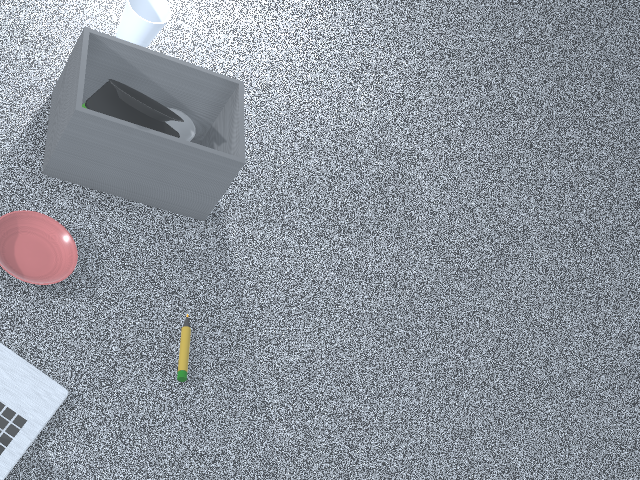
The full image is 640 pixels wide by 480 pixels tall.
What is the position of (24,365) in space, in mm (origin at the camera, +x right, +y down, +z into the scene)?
(-439, 186, 1787)

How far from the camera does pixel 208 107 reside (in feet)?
7.220

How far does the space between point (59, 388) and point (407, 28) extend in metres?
1.413

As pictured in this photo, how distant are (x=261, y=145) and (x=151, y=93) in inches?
10.91

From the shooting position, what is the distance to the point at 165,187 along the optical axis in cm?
208.0

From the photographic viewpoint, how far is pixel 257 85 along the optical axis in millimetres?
2455

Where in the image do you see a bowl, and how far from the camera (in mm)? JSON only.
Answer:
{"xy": [36, 248], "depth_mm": 1935}

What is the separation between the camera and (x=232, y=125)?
2.128 metres

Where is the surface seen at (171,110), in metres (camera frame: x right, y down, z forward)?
(-0.268, -0.233, 2.168)

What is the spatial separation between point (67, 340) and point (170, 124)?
504mm

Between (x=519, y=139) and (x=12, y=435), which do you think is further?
(x=519, y=139)

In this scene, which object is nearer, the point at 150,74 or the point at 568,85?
the point at 150,74

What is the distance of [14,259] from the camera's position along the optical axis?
1902mm

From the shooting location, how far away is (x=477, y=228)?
2.530 metres

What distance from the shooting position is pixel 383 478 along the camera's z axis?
2009 mm

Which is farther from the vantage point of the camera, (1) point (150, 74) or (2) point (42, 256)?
(1) point (150, 74)

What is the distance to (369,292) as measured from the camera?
88.83 inches

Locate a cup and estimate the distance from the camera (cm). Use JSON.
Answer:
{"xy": [143, 21], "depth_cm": 225.2}

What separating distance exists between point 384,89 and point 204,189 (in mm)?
711
